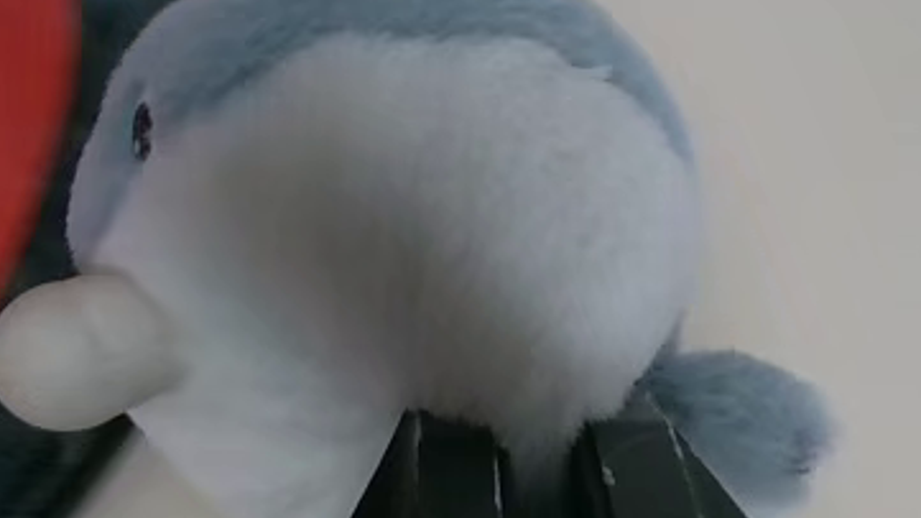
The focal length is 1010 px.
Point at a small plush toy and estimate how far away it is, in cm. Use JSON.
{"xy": [396, 279], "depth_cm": 8.6}
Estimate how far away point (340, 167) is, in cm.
8.8
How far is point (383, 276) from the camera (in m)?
0.087
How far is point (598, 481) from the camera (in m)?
0.074
